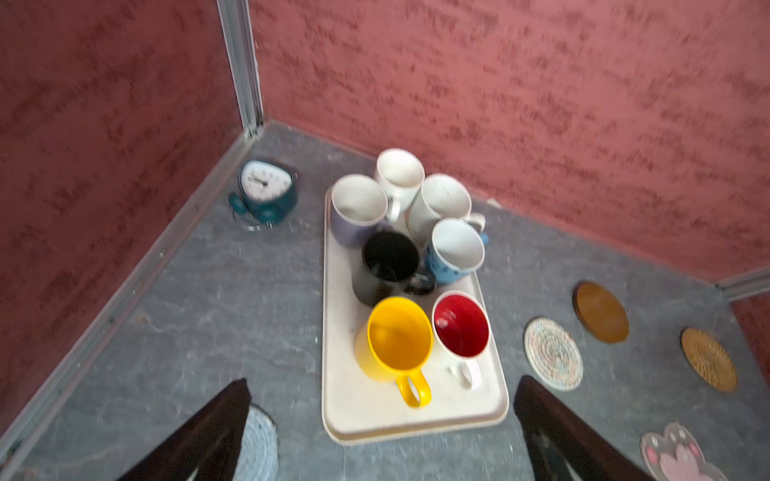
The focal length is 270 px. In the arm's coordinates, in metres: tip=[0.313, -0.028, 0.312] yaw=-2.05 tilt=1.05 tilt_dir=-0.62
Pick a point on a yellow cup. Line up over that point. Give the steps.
Yellow cup: at (394, 339)
Where the gripper would land: (325, 417)
Offset right in the picture ≈ 0.092 m
Offset up in the picture ≈ 0.092 m
Picture right, in the arm's axes = (cos(yaw), sin(yaw)) = (cos(-2.05), sin(-2.05)) = (-0.461, -0.887)
Picture up, in the arm's axes = (-sin(yaw), cos(yaw)) = (0.887, -0.461)
Move = offset right × picture right + offset up × picture up = 0.092 × (-0.461, -0.887) + 0.092 × (0.887, -0.461) = (0.039, -0.124) m
New position = tip + move = (0.313, -0.028) + (0.039, -0.124) = (0.352, -0.152) m
Distance to move = √(0.039² + (-0.124)²) = 0.130 m
Lined up to begin with (within 0.02 m)? 0.130 ≥ 0.02, so no
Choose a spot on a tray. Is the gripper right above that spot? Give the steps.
Tray: at (365, 409)
Where the gripper would land: (325, 417)
Offset right in the picture ≈ 0.051 m
Offset up in the picture ≈ 0.008 m
Picture right, in the arm's axes = (cos(yaw), sin(yaw)) = (cos(-2.05), sin(-2.05)) = (-0.461, -0.887)
Picture up, in the arm's axes = (-sin(yaw), cos(yaw)) = (0.887, -0.461)
Move = offset right × picture right + offset up × picture up = 0.051 × (-0.461, -0.887) + 0.008 × (0.887, -0.461) = (-0.016, -0.049) m
New position = tip + move = (0.313, -0.028) + (-0.016, -0.049) = (0.297, -0.077) m
Distance to move = √((-0.016)² + (-0.049)²) = 0.052 m
Lined up (within 0.02 m)? 0.052 ≥ 0.02, so no
